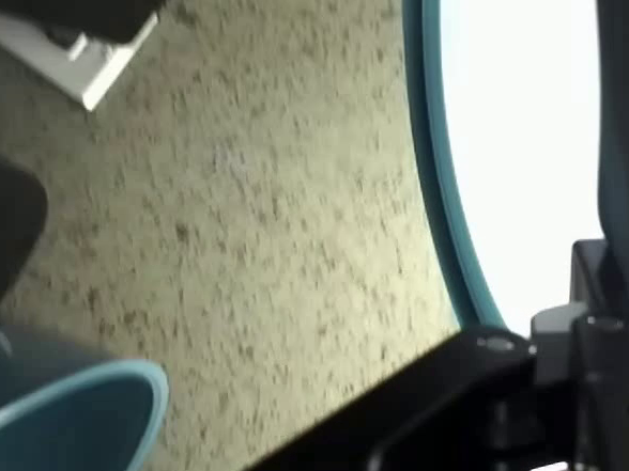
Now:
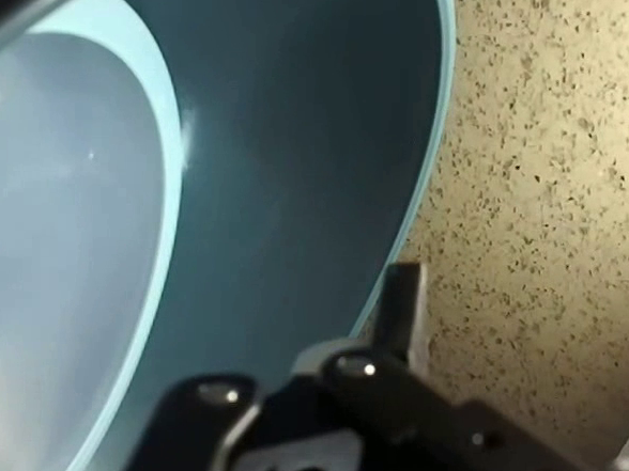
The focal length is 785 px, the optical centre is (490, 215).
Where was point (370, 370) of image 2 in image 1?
on the gripper
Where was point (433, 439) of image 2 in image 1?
on the gripper
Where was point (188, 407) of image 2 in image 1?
on the gripper
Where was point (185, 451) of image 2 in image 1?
on the gripper
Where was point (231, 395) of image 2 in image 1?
on the gripper
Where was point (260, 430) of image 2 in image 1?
on the gripper
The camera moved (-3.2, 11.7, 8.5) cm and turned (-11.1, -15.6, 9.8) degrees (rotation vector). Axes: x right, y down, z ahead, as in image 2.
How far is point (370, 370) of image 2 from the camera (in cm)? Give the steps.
Match in image 1: it moves with the camera, so can't triangulate
Depth by eye ≈ 11.5 cm
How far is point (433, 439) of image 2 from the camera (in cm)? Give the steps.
Match in image 1: it moves with the camera, so can't triangulate
Depth by eye ≈ 9.2 cm
